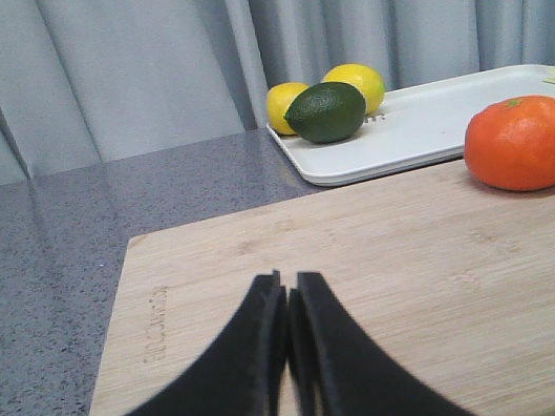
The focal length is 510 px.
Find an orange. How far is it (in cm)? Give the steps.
Position in the image: (523, 144)
Endpoints: (523, 97), (523, 190)
Size in the image = 190 − 97 = 93 px
True size ≈ 6.0 cm
Depth = focal length × true size ÷ size in the image = 510 × 6.0 ÷ 93 = 32.9 cm
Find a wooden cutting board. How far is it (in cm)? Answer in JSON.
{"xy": [471, 278], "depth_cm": 25.4}
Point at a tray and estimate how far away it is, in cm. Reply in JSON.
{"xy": [415, 130], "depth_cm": 54.5}
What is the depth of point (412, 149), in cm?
49.3
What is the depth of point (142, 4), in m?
0.616
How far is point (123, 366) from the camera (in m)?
0.237
